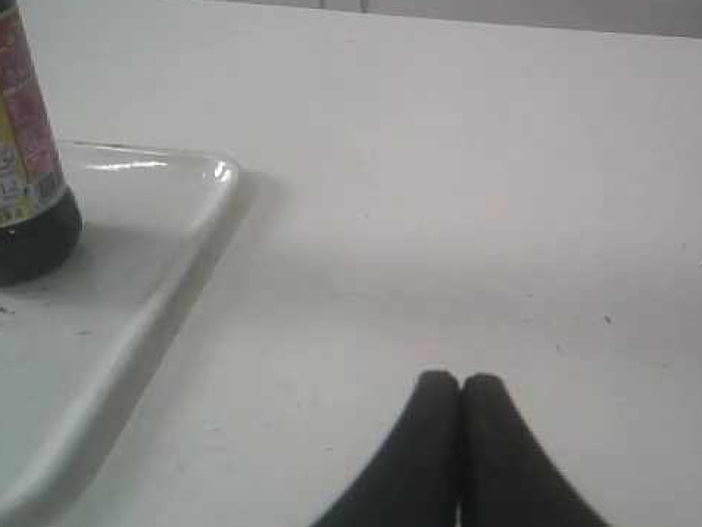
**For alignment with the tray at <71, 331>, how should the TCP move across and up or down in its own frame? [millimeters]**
Left by 176mm; down by 87mm

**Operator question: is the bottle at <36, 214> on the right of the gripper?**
No

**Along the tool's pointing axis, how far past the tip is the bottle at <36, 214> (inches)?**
8.9in

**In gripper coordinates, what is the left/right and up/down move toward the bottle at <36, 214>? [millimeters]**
Left by 195mm; down by 38mm

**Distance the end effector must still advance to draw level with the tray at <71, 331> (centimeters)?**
20.1cm

